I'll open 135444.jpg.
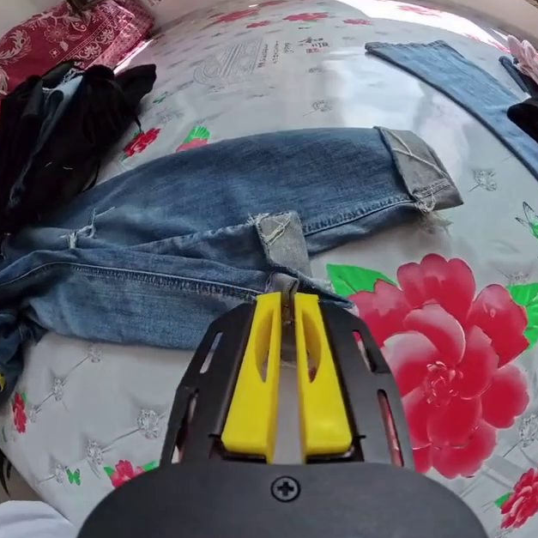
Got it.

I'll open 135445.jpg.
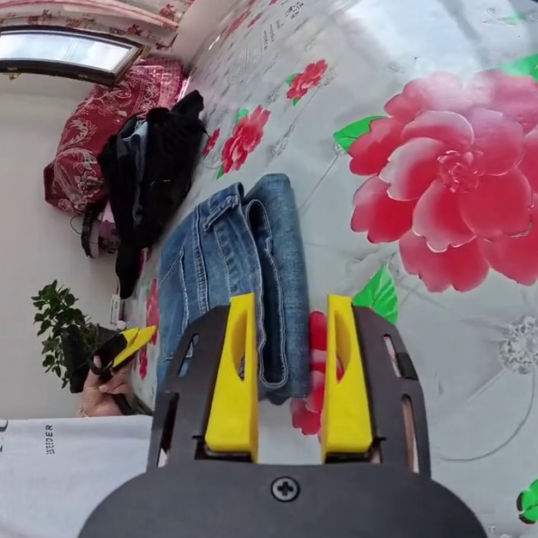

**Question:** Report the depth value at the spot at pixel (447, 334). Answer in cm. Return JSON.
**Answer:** {"result_cm": 12.6}

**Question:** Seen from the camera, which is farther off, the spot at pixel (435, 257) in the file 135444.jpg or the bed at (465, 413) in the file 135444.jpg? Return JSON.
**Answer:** {"result": "spot at pixel (435, 257) in the file 135444.jpg"}

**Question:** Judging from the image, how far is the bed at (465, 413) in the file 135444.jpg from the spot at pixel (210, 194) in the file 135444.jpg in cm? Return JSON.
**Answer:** {"result_cm": 34.2}

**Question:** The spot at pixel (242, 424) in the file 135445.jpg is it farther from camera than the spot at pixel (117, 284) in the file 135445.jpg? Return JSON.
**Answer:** {"result": false}

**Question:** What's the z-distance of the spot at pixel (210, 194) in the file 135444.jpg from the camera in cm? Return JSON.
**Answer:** {"result_cm": 27.4}

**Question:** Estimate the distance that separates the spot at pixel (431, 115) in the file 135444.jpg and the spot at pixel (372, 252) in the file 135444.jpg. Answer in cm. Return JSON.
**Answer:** {"result_cm": 26.8}

